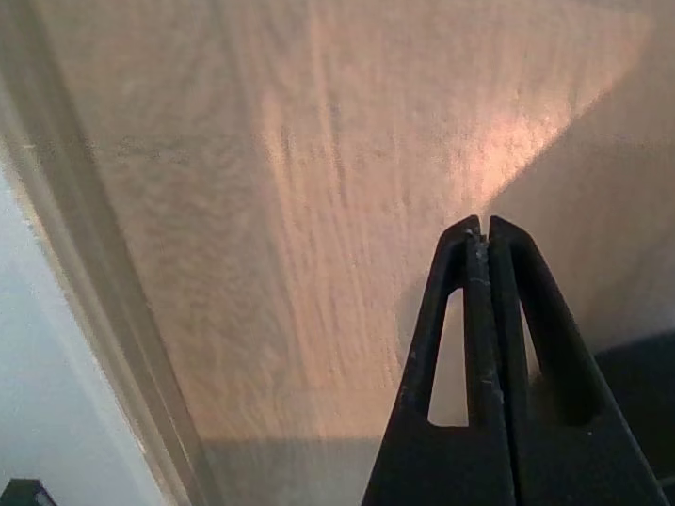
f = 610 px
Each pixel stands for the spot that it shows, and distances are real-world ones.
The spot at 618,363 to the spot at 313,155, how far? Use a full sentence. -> The distance separating the spot at 618,363 and the spot at 313,155 is roughly 31.3 centimeters.
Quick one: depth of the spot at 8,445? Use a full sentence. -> The spot at 8,445 has a depth from the camera of 45.6 centimeters.
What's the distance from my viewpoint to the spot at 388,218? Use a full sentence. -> The spot at 388,218 lies at roughly 52.1 centimeters from the camera.
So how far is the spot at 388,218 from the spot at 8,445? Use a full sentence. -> The vector from the spot at 388,218 to the spot at 8,445 has a length of 31.9 centimeters.
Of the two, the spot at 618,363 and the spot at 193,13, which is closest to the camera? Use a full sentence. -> Measured from the camera, the closer of the spot at 618,363 and the spot at 193,13 is the spot at 193,13.
